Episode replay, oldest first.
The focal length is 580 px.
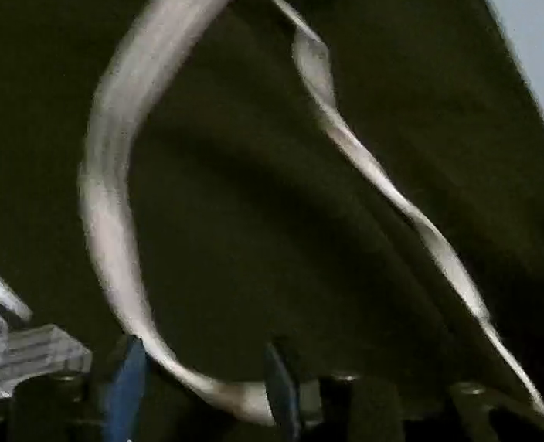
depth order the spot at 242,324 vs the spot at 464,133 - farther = the spot at 464,133
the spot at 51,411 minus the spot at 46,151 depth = -11.1 cm
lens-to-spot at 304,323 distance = 23.2 cm
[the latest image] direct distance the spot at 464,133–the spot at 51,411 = 31.5 cm
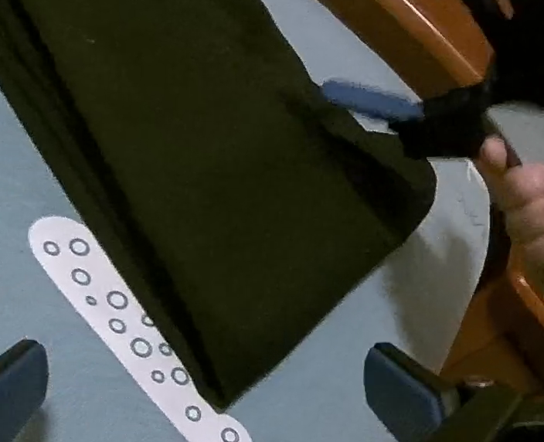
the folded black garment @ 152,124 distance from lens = 24.9 cm
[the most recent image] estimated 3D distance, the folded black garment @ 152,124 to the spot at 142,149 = 1.8 cm
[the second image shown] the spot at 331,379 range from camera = 27.6 cm
